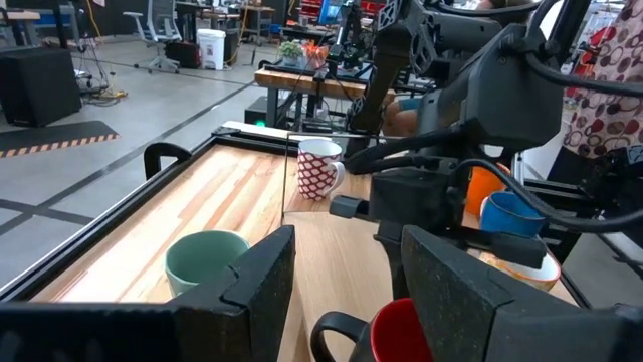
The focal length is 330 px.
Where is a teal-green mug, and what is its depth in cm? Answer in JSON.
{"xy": [199, 255], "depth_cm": 38.4}
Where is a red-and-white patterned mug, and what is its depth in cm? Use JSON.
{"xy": [319, 179], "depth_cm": 63.2}
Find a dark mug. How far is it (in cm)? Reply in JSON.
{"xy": [389, 340], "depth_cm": 24.7}
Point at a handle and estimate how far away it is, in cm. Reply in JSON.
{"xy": [336, 165], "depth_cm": 62.4}
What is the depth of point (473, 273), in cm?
7.2
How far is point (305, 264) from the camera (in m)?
0.431
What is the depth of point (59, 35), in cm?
358.8
